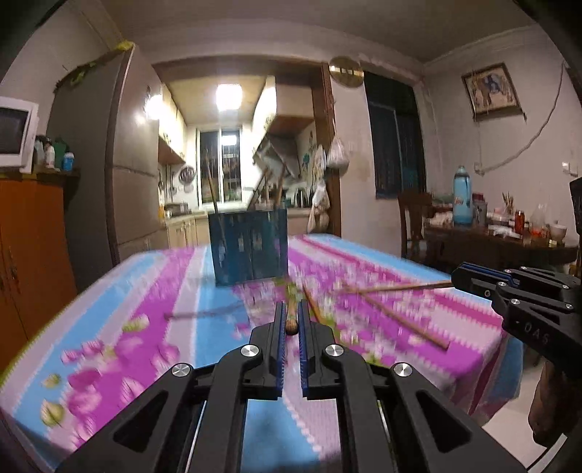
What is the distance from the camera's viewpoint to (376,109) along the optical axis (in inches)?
71.30

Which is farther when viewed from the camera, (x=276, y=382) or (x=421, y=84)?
(x=421, y=84)

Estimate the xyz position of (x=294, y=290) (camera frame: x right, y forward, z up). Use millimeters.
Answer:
(5, 378, -92)

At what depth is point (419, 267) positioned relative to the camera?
455mm

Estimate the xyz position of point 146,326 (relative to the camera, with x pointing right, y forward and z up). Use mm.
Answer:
(-201, 248, -122)

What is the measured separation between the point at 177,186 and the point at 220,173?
758mm

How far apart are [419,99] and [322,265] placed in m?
2.623

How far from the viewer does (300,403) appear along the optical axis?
0.142 meters

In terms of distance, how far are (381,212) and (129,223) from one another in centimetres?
185.4

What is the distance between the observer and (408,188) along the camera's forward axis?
2068mm

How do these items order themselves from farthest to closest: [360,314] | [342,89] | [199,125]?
[199,125] > [342,89] > [360,314]

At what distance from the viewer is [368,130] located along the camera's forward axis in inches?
68.13

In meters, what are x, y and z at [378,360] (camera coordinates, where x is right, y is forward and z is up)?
(0.087, 0.186, -0.121)

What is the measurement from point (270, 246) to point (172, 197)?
11.426 feet

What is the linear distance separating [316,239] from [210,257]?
392 millimetres

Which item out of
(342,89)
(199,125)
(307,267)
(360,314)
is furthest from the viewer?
(199,125)

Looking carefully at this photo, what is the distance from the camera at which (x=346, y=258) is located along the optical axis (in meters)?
0.559

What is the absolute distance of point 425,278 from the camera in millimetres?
382

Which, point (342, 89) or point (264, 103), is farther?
point (264, 103)

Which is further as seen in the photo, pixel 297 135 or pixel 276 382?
pixel 297 135

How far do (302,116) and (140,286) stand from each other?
1.934 meters

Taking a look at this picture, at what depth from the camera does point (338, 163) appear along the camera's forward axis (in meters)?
1.616

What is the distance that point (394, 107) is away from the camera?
1893 millimetres
